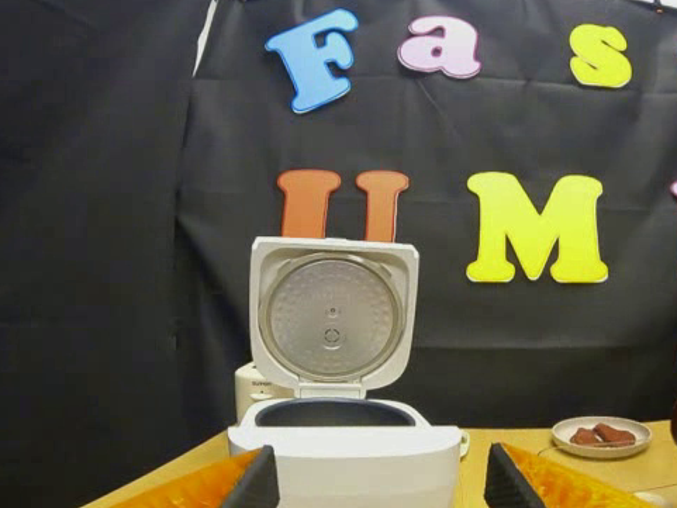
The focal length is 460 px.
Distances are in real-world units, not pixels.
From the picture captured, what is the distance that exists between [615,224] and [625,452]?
0.62 meters

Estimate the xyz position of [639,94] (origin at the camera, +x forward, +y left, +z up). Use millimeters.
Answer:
(954, -806, 508)

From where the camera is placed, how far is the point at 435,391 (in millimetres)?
964

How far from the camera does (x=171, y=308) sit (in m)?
1.05

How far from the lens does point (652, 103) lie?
0.94m

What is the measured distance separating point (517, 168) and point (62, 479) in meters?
1.34

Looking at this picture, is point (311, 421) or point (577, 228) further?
point (577, 228)

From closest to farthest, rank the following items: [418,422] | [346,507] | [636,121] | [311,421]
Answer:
[346,507] < [418,422] < [311,421] < [636,121]

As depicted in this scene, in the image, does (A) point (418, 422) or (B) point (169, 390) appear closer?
(A) point (418, 422)

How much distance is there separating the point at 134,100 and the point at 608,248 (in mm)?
1220

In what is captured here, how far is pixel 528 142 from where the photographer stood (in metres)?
1.02

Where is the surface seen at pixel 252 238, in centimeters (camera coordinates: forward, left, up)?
(107.2, 20.9, 4.2)

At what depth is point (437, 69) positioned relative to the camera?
3.521ft

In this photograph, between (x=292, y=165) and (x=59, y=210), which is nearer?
(x=59, y=210)

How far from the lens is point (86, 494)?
75.1 centimetres

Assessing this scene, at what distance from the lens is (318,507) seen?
0.33m

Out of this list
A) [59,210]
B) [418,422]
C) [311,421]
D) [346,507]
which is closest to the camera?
[346,507]

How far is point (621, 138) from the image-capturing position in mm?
964

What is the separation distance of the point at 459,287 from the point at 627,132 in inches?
25.85

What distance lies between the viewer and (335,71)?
1116mm

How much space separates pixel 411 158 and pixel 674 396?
0.96 meters

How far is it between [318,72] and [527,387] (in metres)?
1.05

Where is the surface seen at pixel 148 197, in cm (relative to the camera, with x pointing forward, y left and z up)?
(100.6, 46.1, 15.2)
